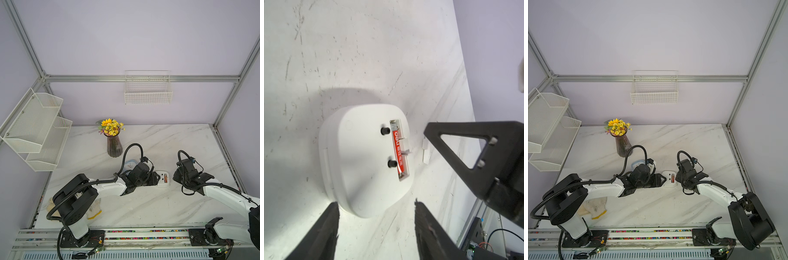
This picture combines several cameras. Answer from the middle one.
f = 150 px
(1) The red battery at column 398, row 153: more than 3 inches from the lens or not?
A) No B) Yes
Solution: B
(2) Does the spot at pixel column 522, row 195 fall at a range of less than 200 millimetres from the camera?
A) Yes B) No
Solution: A
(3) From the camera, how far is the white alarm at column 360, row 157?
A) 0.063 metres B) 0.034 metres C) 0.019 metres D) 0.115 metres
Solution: D
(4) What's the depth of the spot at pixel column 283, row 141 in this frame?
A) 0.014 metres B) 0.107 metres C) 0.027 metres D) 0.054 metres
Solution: B
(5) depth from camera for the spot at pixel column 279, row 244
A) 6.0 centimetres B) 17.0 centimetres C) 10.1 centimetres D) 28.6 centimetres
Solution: C
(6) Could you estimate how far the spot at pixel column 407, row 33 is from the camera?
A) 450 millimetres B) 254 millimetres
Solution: B
